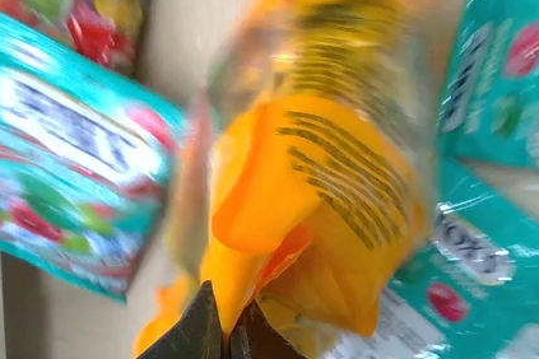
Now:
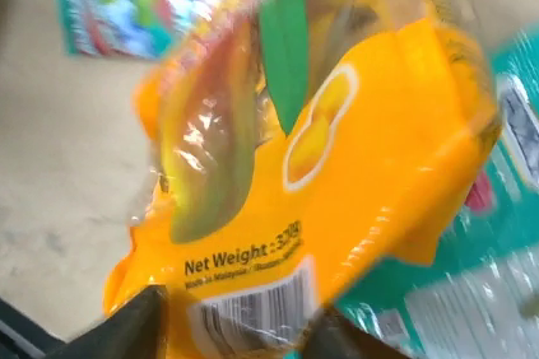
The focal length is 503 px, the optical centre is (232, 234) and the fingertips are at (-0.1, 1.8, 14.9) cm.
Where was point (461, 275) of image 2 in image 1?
out of view
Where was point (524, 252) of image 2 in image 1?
[513, 340]
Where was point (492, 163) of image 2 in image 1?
[451, 279]
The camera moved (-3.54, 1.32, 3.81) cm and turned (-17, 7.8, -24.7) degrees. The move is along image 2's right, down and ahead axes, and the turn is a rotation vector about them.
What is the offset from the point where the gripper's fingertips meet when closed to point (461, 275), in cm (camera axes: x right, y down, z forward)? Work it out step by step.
Same point in image 1: out of view, so can't triangulate
Depth ≈ 18.8 cm
Right of the camera = (x - centre x) × depth / focal length = (461 - 232) × 18.8 / 503 = 8.6 cm
Down from the camera = (y - centre y) × depth / focal length = (275 - 234) × 18.8 / 503 = 1.5 cm
From the fingertips = (right, down, depth) - fingertips = (8.6, 1.5, 18.8) - (-0.1, 1.8, 14.9) = (8.7, -0.3, 3.9) cm
Between the fingers? no
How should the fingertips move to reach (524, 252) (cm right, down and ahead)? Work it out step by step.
Same point in image 1: (513, 340)
Lens distortion: small
Corrected for the turn = (513, 340) rotated by (17, -7.8, 24.7) degrees = (389, 275)
Shift in x = 389 - 524 = -135 px
Pixels from centre = 389 - 232 = 157 px
Depth = (focal length × move right - pixels from centre × move ahead) / shift = (503 × (-3.54) - 157 × 3.81) / (-135) = (-1780.62 - 598.17) / (-135) = -2378.79 / (-135) = 17.6 cm
Right of the camera ≈ 10.4 cm
Down from the camera ≈ 0.6 cm
From the fingertips = (right, down, depth) - fingertips = (10.4, 0.6, 17.6) - (-0.1, 1.8, 14.9) = (10.5, -1.2, 2.7) cm
Between the fingers? no
